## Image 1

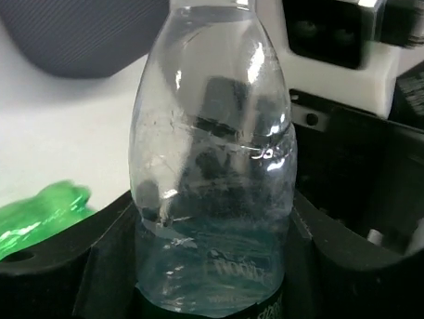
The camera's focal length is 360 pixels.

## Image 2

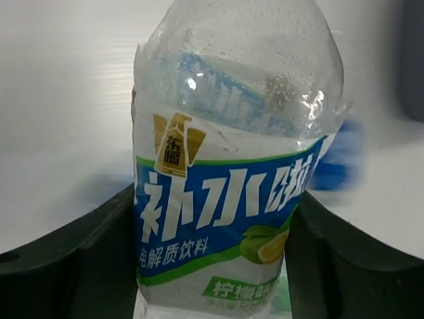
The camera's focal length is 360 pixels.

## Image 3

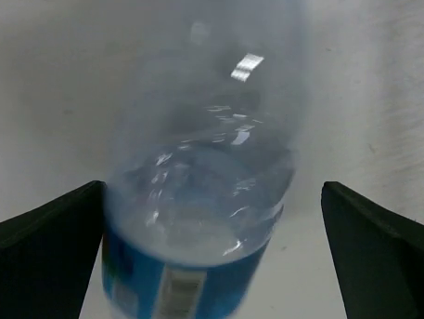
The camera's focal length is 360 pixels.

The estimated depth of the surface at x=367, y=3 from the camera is 0.133 metres.
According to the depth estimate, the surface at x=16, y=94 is 0.161 metres from the camera.
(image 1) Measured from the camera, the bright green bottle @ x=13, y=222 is 0.325 metres away.
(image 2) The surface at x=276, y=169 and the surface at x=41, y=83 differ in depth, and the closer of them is the surface at x=276, y=169.
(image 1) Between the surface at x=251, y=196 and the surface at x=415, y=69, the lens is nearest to the surface at x=251, y=196.
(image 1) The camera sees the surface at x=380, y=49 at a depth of 0.164 metres.
